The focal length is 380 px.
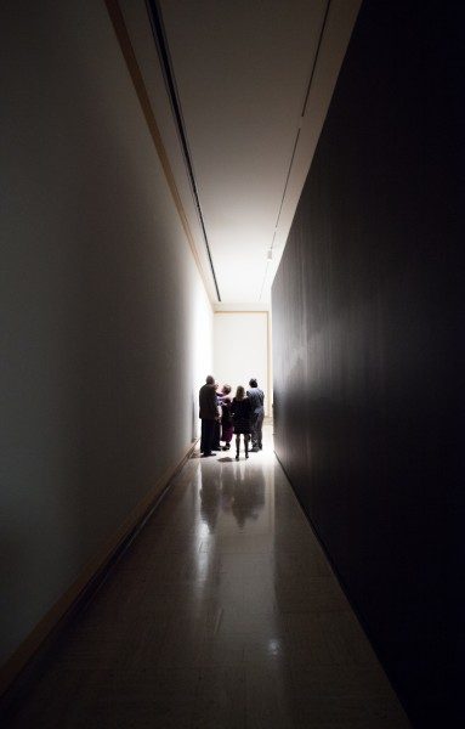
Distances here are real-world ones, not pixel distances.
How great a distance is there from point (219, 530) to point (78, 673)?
72.2 inches

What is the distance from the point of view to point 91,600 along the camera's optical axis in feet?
7.70

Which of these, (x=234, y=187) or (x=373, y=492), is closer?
(x=373, y=492)

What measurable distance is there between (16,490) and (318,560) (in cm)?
214

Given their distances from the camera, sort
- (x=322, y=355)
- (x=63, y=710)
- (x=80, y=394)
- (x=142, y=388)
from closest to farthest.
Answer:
(x=63, y=710), (x=80, y=394), (x=322, y=355), (x=142, y=388)

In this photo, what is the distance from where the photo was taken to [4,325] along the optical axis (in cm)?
164

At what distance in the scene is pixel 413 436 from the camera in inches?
56.2

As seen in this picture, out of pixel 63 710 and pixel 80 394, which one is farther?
pixel 80 394

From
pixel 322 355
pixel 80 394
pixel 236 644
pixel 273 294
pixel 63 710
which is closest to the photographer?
pixel 63 710

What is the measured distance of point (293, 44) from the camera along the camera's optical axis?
130 inches

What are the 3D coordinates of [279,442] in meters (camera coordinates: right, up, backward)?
(0.80, -1.32, -6.48)

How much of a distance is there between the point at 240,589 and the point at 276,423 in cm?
462

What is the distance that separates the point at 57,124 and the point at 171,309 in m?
3.40

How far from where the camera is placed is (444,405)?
1.21 metres

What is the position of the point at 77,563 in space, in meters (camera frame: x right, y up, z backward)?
(-0.91, -1.16, -2.25)

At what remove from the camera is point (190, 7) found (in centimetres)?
297

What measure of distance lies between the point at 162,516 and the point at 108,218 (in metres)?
2.83

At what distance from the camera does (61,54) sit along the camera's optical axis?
85.5 inches

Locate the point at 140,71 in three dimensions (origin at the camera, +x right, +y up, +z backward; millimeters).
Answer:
(-852, 2707, -3545)

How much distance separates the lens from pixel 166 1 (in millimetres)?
2924

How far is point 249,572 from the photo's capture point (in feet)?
8.85

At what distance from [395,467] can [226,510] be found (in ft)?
9.19

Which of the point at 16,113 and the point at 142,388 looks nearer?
the point at 16,113
